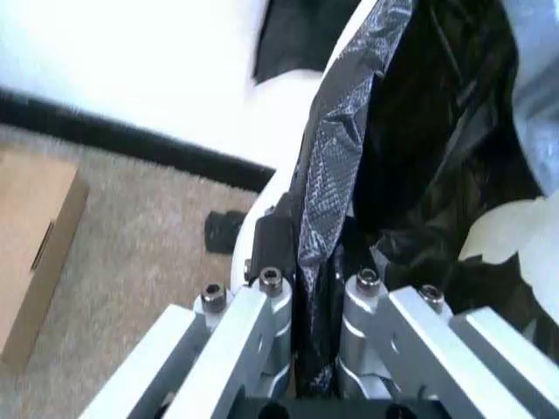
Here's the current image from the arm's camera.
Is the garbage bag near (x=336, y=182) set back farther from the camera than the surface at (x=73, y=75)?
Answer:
no
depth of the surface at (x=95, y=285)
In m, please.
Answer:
approximately 0.367 meters
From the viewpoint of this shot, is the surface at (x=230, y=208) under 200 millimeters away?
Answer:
no
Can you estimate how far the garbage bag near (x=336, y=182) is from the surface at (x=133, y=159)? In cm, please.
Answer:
approximately 45.4 centimeters
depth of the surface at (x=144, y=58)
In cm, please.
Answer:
approximately 37.0 centimeters
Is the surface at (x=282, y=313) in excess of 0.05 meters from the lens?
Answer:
yes
